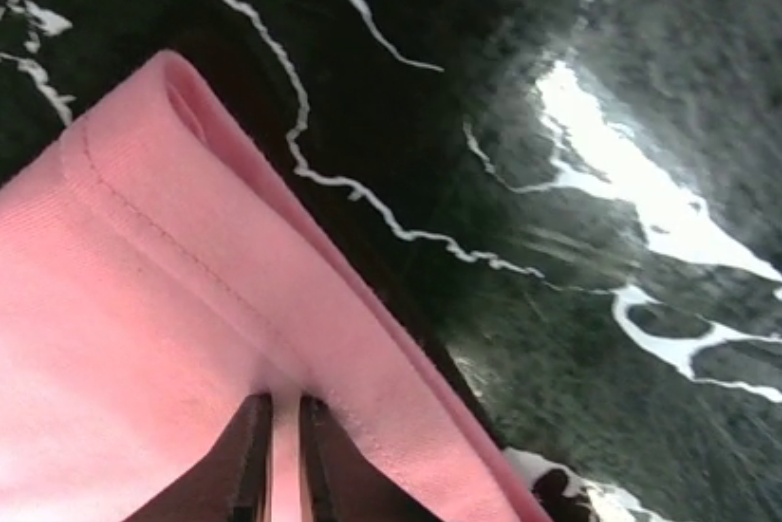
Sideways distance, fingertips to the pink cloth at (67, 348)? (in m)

0.042 left

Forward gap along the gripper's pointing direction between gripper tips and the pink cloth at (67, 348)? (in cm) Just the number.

0.8

